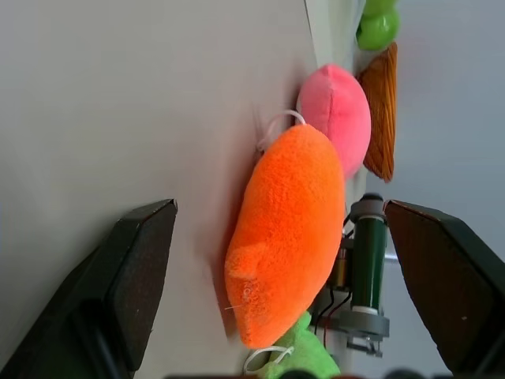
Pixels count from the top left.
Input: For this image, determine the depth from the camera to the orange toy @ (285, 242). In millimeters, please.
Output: 131 mm
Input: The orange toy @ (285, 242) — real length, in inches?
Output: 4.2 in
